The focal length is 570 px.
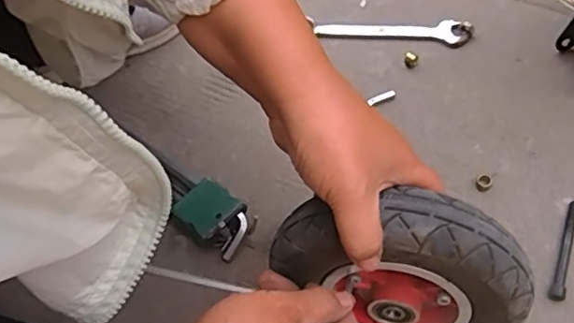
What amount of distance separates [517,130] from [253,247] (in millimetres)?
289

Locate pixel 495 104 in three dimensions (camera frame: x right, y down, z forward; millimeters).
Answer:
(220, -60, 577)

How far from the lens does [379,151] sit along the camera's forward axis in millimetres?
327

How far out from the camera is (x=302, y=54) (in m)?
0.315

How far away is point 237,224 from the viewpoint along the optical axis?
527mm

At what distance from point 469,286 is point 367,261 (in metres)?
0.073

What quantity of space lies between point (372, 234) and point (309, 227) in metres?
0.053

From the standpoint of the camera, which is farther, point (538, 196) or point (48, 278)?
point (538, 196)

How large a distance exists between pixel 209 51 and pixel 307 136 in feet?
0.258

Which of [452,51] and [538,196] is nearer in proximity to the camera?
[538,196]

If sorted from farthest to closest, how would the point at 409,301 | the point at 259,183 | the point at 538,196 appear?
the point at 259,183 > the point at 538,196 > the point at 409,301

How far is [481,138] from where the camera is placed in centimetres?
56.2

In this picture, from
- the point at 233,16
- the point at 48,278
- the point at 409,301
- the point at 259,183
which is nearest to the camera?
the point at 48,278

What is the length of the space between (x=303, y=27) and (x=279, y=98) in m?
0.042

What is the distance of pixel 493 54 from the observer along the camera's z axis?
618 millimetres

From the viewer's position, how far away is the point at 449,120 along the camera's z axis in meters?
0.579

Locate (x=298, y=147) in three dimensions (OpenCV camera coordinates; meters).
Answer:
(0.008, -0.007, 0.317)

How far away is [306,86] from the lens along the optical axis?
313mm

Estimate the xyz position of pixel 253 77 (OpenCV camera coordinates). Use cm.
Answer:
(-1.7, -4.6, 32.7)

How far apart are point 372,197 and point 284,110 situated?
68 millimetres

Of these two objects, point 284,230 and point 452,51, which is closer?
point 284,230

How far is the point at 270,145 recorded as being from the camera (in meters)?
0.598

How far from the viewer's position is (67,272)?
0.880 ft
